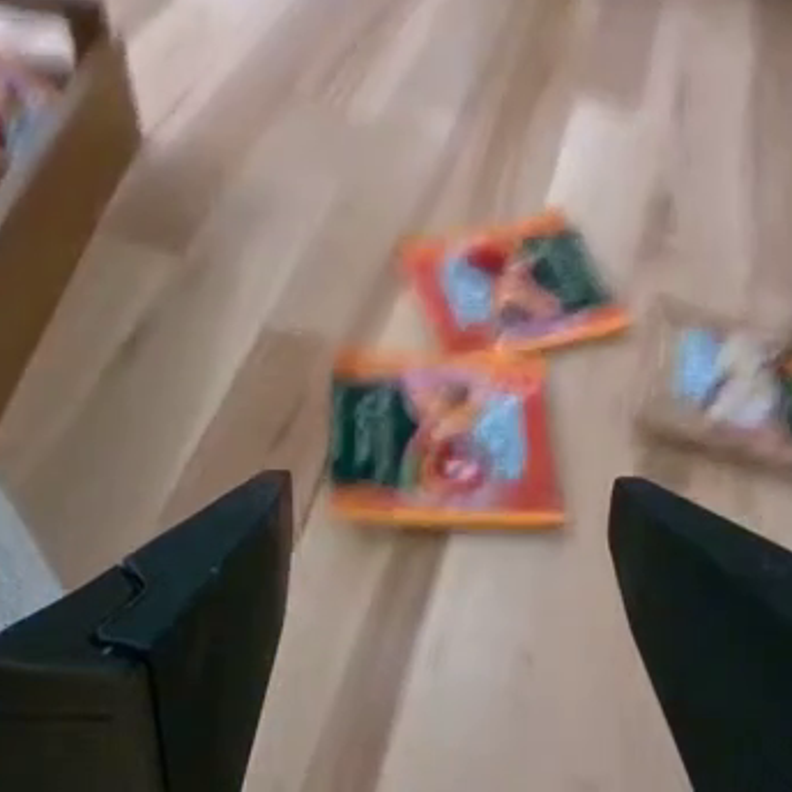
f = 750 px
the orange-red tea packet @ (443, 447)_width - 73 mm
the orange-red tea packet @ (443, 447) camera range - 247 mm
